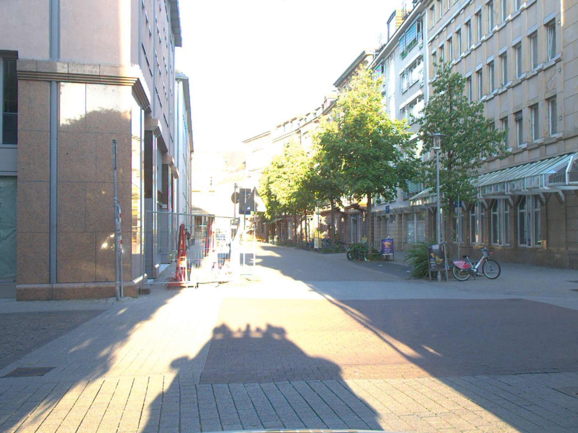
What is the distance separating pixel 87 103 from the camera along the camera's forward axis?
14.1 meters

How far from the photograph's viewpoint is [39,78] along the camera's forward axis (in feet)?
45.3

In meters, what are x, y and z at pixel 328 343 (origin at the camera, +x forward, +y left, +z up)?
(8.44, -0.56, -1.75)

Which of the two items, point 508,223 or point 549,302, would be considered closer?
point 549,302

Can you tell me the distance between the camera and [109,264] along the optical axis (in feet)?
46.6

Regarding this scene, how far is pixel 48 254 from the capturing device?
1383 cm

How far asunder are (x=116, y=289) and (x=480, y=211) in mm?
23073

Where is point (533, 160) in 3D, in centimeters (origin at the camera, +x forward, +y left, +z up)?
(2555, -1063, 235)

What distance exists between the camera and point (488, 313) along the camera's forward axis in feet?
37.4

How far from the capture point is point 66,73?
13.9 meters

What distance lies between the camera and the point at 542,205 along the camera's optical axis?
25108 millimetres

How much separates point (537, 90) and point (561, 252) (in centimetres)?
691

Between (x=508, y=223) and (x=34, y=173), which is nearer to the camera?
(x=34, y=173)

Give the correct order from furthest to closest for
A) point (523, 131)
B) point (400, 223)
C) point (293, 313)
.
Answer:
point (400, 223) > point (523, 131) > point (293, 313)

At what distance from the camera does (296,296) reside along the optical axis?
14.7 meters

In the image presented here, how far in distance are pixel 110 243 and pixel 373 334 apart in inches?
301

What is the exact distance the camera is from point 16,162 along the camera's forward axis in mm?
13974

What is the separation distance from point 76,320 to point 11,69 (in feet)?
29.0

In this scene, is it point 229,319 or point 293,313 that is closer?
point 229,319

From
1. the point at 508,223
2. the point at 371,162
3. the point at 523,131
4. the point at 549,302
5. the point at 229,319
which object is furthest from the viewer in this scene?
the point at 371,162

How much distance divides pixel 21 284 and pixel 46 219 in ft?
5.06

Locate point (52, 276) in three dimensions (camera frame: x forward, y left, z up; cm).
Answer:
(1387, 566, -136)

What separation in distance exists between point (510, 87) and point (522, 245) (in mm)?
7190
